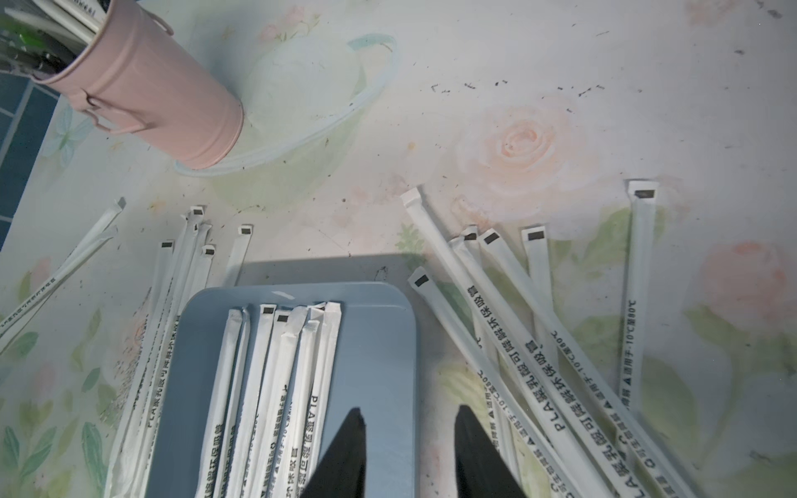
**Question:** The gripper needs to line up with the pink cup; what side-to-side move does that take (inches)?
**Answer:** 8.5 inches to the left.

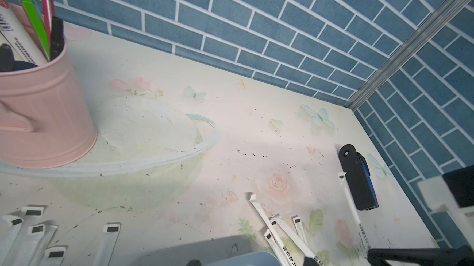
**Question:** The gripper needs to line up with the pink cup; what side-to-side move does that take (inches)?
**Answer:** 7.6 inches to the left.

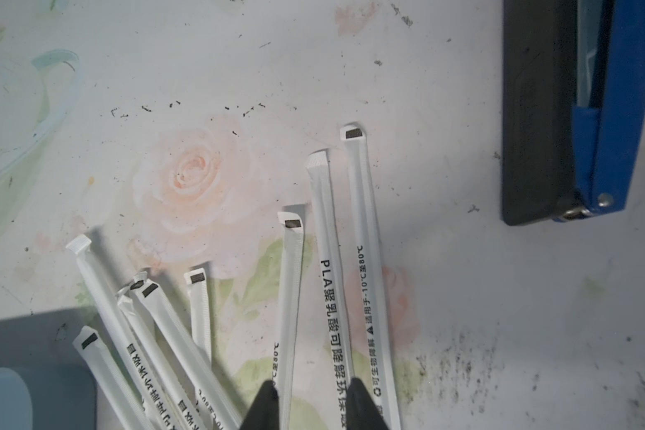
**Question:** The gripper needs to line up with the stapler at (584, 23); what side-to-side move does that take (inches)?
**Answer:** 5.5 inches to the right.

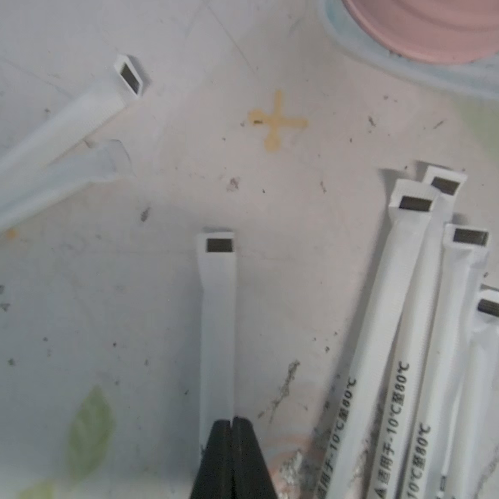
**Question:** The gripper needs to line up with the pink cup; what side-to-side move does that take (inches)?
**Answer:** 2.9 inches to the right.

